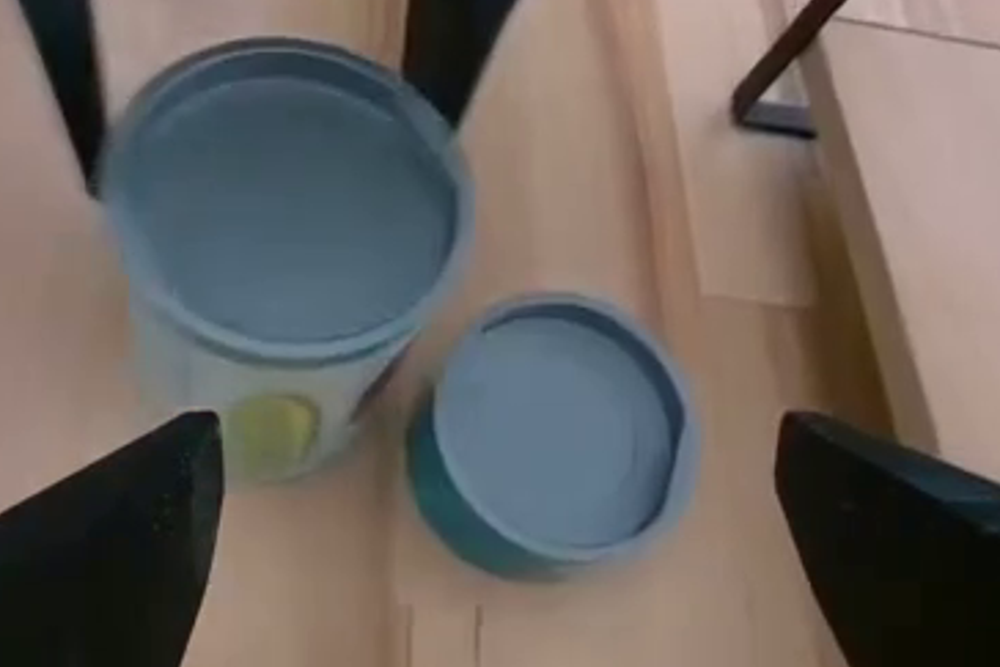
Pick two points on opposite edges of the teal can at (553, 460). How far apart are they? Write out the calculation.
Actual size ~ 6.3 cm
Opposite edges: (502, 306), (589, 566)
Size in the image = sqrt((589 - 502)**2 + (566 - 306)**2) = 274 px
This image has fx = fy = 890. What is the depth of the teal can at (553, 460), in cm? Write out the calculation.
Depth = focal length * actual size / size in the image = 890 * 6.3 / 274 = 20.5 cm
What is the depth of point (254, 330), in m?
0.152
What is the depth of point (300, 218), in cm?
16.2
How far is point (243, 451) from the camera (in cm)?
19.5
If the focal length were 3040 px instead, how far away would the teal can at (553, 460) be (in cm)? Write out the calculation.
Depth = focal length * actual size / size in the image = 3040 * 6.3 / 274 = 69.9 cm
